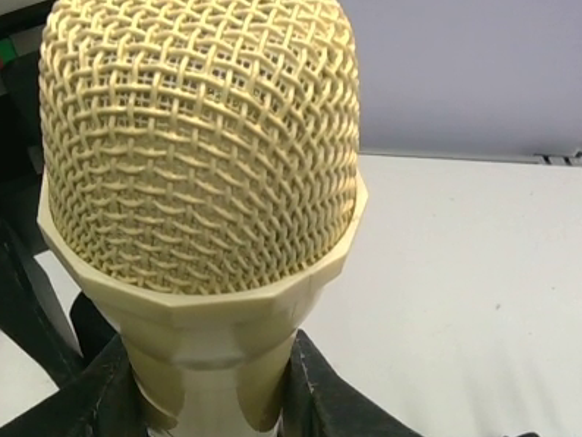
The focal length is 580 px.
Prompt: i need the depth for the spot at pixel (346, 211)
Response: 8.3 centimetres

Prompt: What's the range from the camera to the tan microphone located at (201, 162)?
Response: 6.5 centimetres

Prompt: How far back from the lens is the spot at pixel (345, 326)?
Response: 57.4 centimetres

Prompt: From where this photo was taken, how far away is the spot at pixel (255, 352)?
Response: 8.8 centimetres

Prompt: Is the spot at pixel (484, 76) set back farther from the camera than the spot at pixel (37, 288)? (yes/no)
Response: Yes

